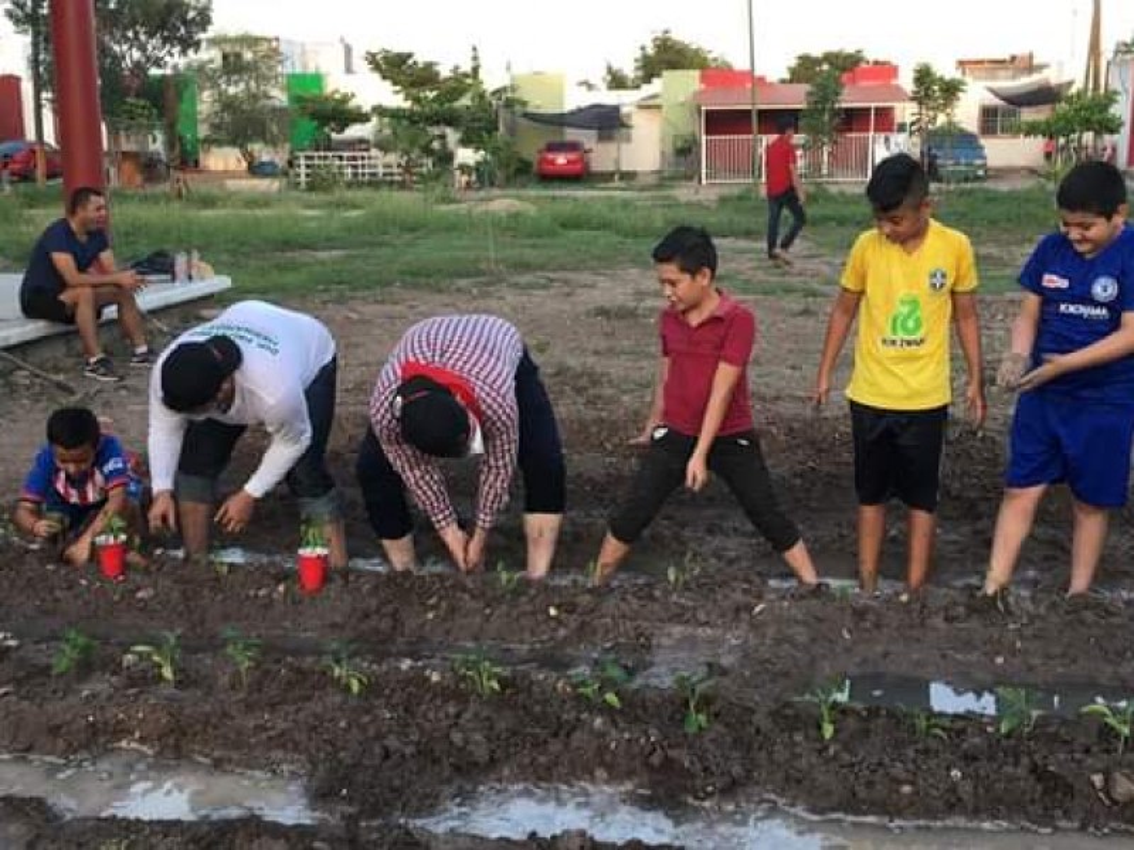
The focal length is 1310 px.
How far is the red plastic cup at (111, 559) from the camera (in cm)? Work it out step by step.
Edges: (112, 543), (112, 580)
Real span ≈ 13.9 cm
Span in the image = 580 - 543 = 37 px
Depth = focal length * real span / span in the image = 1310 * 13.9 / 37 = 492.1 cm
